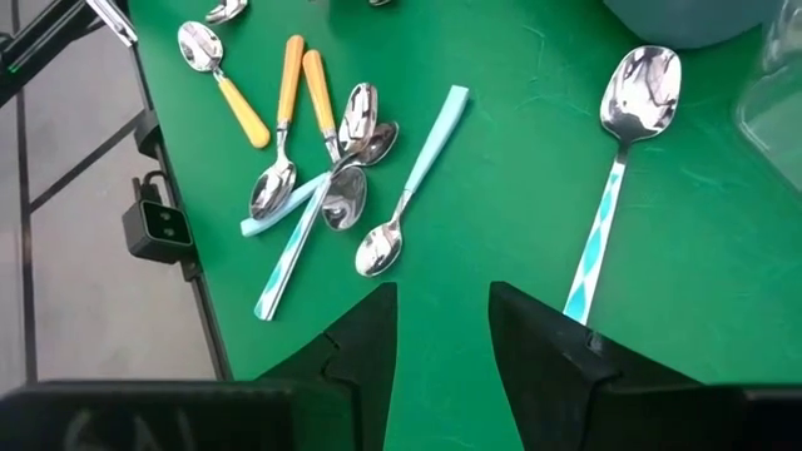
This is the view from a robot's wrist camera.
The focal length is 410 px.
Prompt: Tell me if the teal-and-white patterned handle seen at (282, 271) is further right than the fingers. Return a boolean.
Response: False

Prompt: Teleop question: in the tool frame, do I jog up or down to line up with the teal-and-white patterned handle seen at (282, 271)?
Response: Down.

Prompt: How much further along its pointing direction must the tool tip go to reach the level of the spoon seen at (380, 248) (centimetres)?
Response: Approximately 17.0 centimetres.

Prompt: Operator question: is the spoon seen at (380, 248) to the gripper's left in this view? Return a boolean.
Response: True

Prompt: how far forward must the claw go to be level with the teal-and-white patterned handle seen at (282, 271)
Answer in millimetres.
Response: 188 millimetres.

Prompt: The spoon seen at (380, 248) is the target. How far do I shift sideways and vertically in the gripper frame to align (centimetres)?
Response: Left 2.7 centimetres and down 6.0 centimetres.

